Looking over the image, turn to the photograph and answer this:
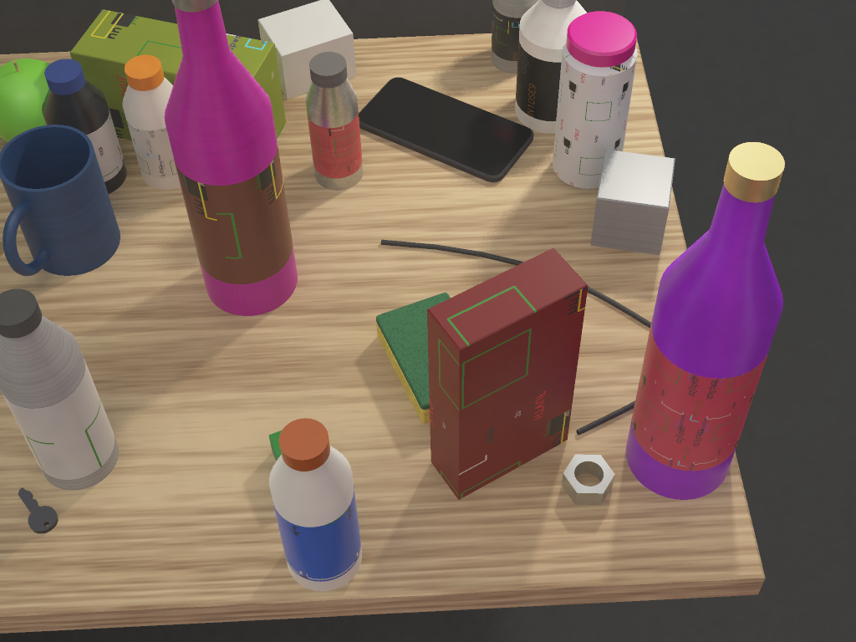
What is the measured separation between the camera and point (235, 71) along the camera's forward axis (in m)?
0.833

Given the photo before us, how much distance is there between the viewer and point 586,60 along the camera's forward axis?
963mm

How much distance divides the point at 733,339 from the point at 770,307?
3.0cm

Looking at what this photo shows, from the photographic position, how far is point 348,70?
1162 millimetres

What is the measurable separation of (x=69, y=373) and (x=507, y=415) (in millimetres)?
293

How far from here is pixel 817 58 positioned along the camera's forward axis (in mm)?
2529

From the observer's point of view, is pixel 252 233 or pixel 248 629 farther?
pixel 248 629

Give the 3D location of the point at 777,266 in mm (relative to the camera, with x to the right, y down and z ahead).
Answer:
(622, -98, 2184)

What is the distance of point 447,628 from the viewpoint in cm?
176.9

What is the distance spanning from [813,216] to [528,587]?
5.245 ft

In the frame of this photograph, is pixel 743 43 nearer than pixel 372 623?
No

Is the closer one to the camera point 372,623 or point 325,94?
point 325,94

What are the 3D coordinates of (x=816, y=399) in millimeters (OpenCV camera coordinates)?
(636, 128, 2005)

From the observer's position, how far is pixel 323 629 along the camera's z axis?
177.1cm

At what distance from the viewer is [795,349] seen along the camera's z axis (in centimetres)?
206.8

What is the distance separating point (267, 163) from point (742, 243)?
0.356 meters

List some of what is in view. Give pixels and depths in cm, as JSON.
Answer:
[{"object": "bottle", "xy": [333, 124], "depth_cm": 101.8}]

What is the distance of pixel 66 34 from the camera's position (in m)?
1.306
